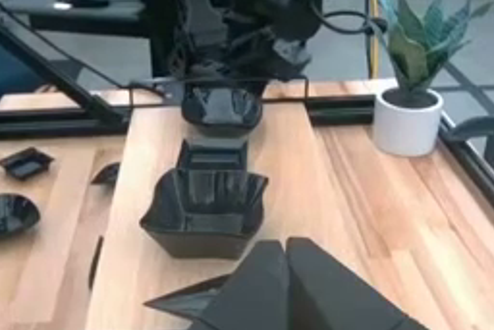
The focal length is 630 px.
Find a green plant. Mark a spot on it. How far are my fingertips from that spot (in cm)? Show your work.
Where the fingertips would meet: pixel (287, 266), depth ≈ 10.9 cm
Green plant: pixel (421, 41), depth ≈ 82.4 cm
Ahead = object depth - fingertip depth = 82.4 - 10.9 = 71.5 cm
Right of the fingertips ≈ 24.6 cm
Down from the fingertips ≈ -17.4 cm
Straight-line distance = √(ahead² + right² + down²) = √(71.5² + 24.6² + (-17.4)²) = 77.6 cm
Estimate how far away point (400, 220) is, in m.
0.769
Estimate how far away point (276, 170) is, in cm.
59.0
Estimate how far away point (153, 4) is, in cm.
131.1
